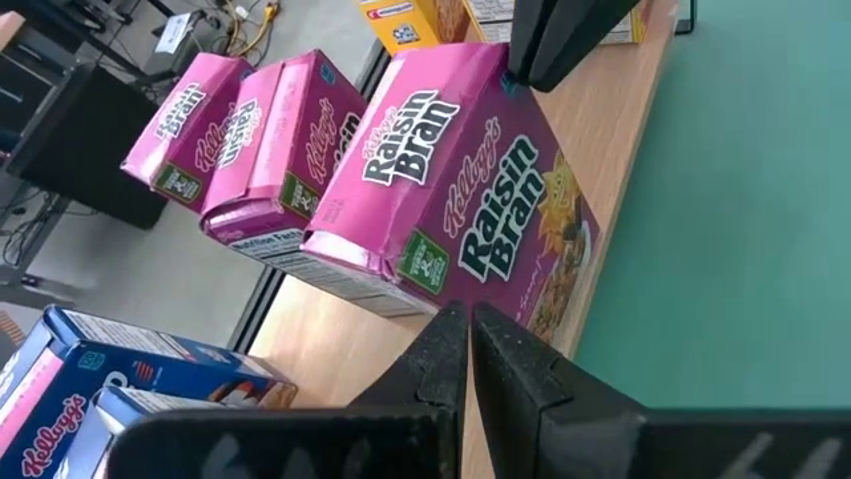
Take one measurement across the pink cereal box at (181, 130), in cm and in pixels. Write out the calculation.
Actual size: about 6.9 cm
Endpoints: (159, 192), (209, 53)
Size in the image = sqrt((209 - 159)^2 + (192 - 53)^2) = 148 px
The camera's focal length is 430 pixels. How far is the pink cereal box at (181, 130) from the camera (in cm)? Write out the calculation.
Distance = focal length * actual size / size in the image = 430 * 6.9 / 148 = 20.0 cm
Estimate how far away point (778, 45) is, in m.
0.245
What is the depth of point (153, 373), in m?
0.187
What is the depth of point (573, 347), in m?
0.207
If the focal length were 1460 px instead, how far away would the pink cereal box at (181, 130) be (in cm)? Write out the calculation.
Distance = focal length * actual size / size in the image = 1460 * 6.9 / 148 = 68.1 cm
